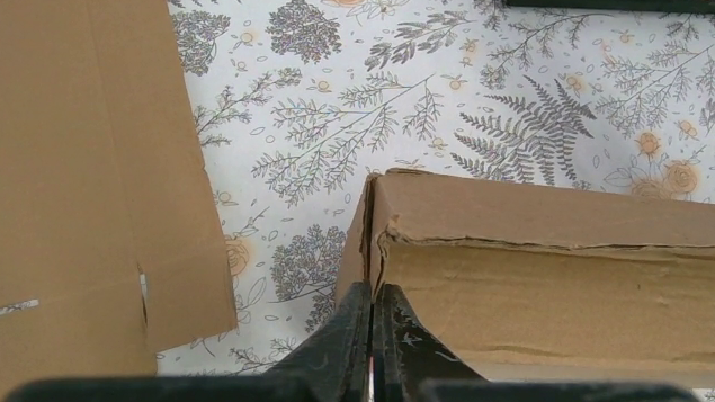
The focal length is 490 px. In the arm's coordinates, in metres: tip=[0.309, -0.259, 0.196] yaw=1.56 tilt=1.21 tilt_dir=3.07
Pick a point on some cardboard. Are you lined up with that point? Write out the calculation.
Cardboard: pixel (60, 206)
Spot straight below the gripper: (337, 350)
Error right in the picture ≈ -0.187 m
Error up in the picture ≈ 0.088 m
Picture right, in the arm's axes = (cos(yaw), sin(yaw)) = (cos(1.56), sin(1.56)) = (0.011, 1.000)
Picture up, in the arm's axes = (-sin(yaw), cos(yaw)) = (-1.000, 0.011)
Move = error right * picture right + error up * picture up = -0.187 * (0.011, 1.000) + 0.088 * (-1.000, 0.011) = (-0.090, -0.186) m
New position = tip + move = (0.309, -0.259) + (-0.090, -0.186) = (0.219, -0.445) m
Length of the move = sqrt((-0.090)^2 + (-0.186)^2) = 0.207 m
Lined up (within 0.02 m)? 0.207 >= 0.02, so no
